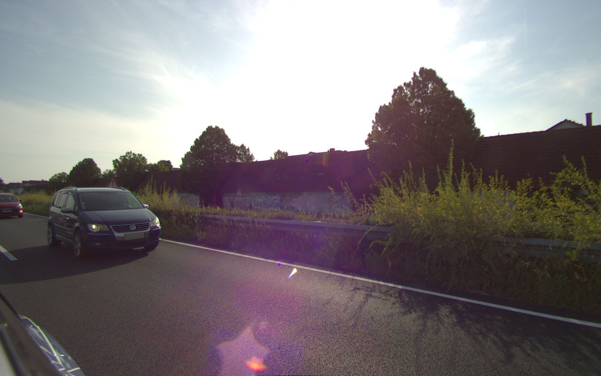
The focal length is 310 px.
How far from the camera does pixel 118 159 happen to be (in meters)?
64.5

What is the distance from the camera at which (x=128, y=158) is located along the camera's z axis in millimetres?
65855

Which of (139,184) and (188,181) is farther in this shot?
(139,184)

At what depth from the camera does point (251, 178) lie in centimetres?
4036

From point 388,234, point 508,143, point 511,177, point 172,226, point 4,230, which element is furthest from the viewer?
point 508,143

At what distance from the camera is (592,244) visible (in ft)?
13.9

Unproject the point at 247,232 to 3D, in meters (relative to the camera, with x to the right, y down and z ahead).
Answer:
(-1.45, 1.33, 9.37)

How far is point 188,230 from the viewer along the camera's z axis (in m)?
10.4

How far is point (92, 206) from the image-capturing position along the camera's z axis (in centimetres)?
1012

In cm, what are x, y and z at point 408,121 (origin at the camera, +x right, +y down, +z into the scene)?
(806, -456, 2244)

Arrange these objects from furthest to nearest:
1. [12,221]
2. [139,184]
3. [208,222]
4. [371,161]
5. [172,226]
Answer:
[139,184] > [371,161] > [12,221] > [172,226] > [208,222]

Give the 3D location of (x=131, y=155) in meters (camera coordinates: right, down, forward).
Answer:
(-34.18, -6.27, 64.88)

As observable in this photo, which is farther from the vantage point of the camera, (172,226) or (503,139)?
(503,139)

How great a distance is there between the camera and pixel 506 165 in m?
21.9

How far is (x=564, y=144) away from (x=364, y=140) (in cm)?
1336

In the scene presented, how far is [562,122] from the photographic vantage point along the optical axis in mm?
32270

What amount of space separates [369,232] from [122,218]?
278 inches

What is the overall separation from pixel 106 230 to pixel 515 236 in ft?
31.1

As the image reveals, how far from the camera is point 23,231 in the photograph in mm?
13150

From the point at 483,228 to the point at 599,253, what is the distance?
55.1 inches

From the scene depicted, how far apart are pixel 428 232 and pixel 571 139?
22.0 meters

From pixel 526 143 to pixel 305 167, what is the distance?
20.3 metres

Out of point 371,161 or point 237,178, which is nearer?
point 371,161
